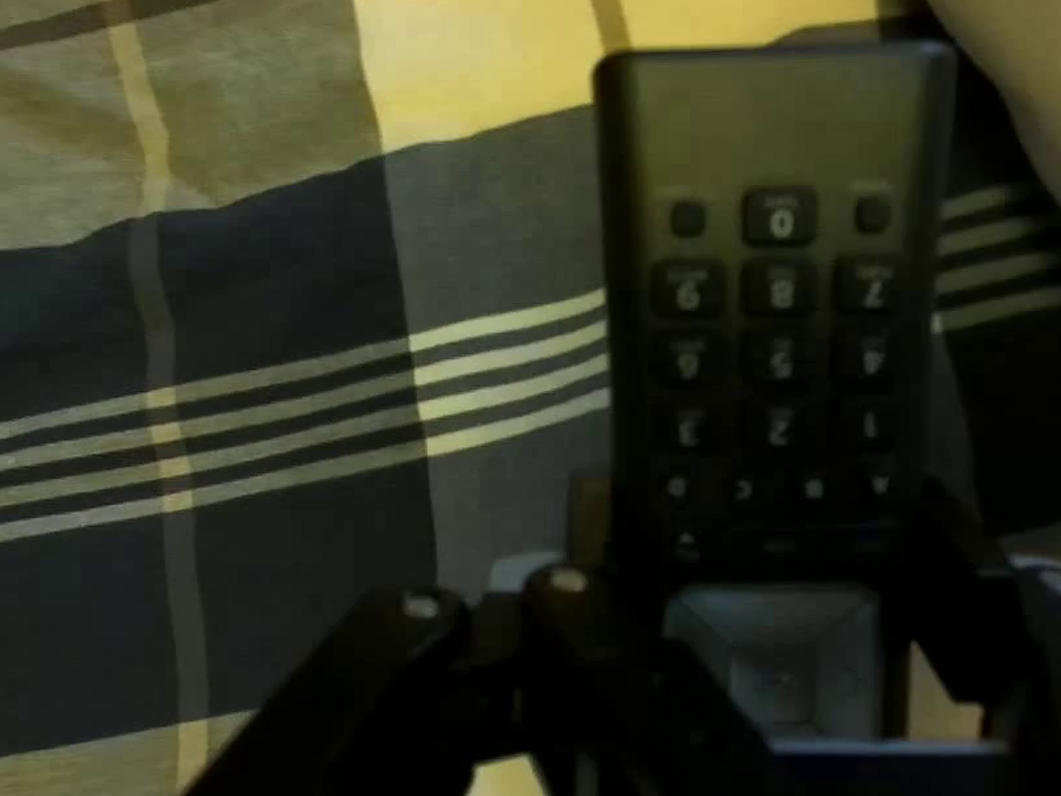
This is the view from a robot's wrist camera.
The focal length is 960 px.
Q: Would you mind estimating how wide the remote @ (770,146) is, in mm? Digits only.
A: 46
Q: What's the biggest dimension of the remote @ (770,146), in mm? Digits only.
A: 76
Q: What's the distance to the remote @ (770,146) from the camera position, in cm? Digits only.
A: 13.3
